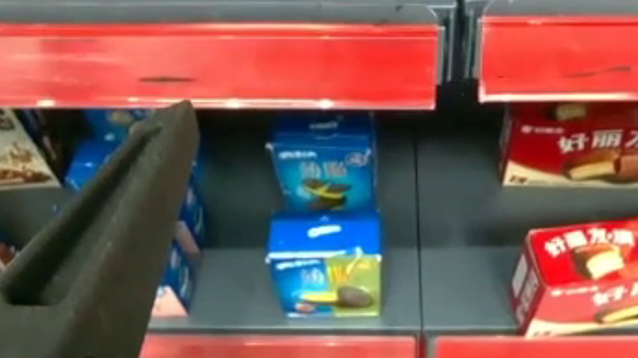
the spot at (360, 102) or the spot at (17, 151) in front ... the spot at (360, 102)
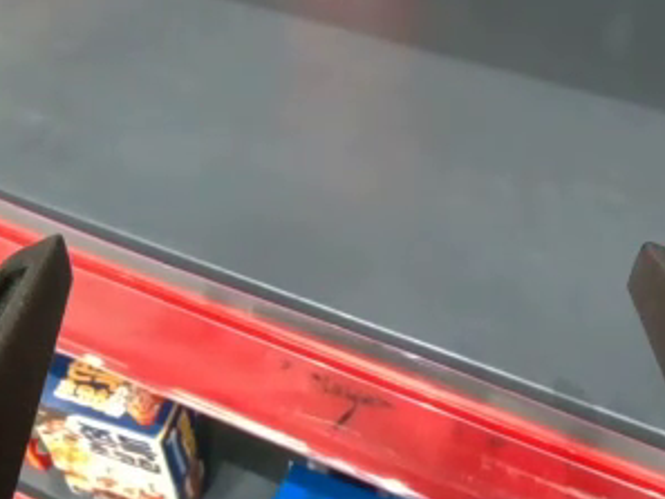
the spot at (10, 390) or the shelf near (489, 130) in front ... the spot at (10, 390)
